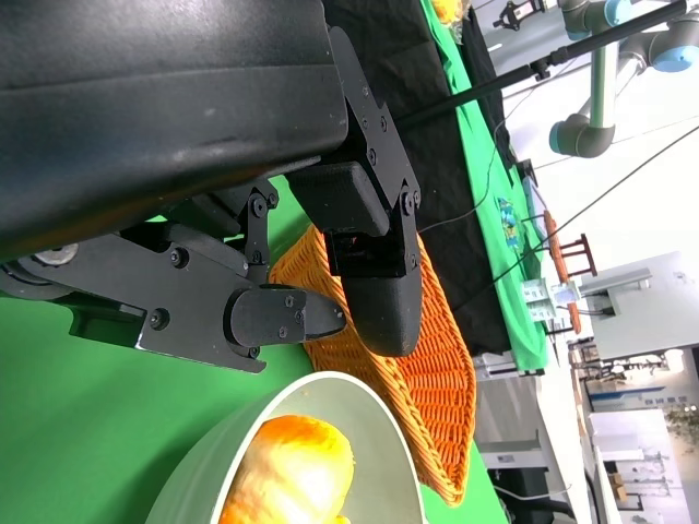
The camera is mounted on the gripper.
- I wonder if the spot at [556, 204] is further away from the camera than the basket located at [438, 370].
Options: Yes | No
- Yes
- I wonder if the spot at [622, 197] is further away from the camera than the spot at [158, 91].
Options: Yes | No
- Yes
- I wonder if the spot at [49, 486] is further away from the camera than the spot at [438, 179].
Options: Yes | No
- No
- I wonder if the spot at [181, 52] is further away from the camera than the spot at [389, 466].
Options: Yes | No
- No
- What is the Euclidean distance between the basket located at [438, 370] and the spot at [49, 486]?
Options: 142.1 cm | 76.3 cm | 40.9 cm
- 40.9 cm
